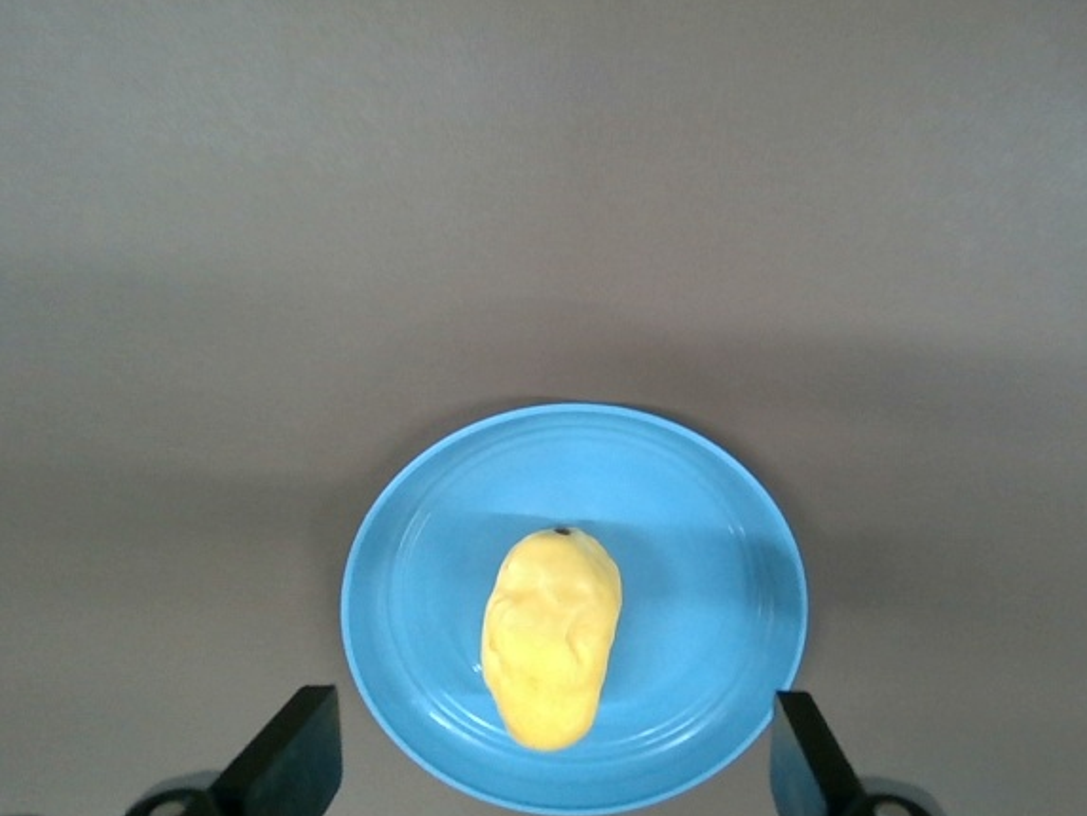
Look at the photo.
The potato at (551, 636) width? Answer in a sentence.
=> In reality, the potato at (551, 636) is 4.9 cm wide.
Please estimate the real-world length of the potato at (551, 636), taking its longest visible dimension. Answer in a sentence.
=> Lengthwise, the potato at (551, 636) comes in at around 8.6 cm.
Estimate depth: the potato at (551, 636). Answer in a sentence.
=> In camera coordinates, the potato at (551, 636) has a depth of 27.3 cm.
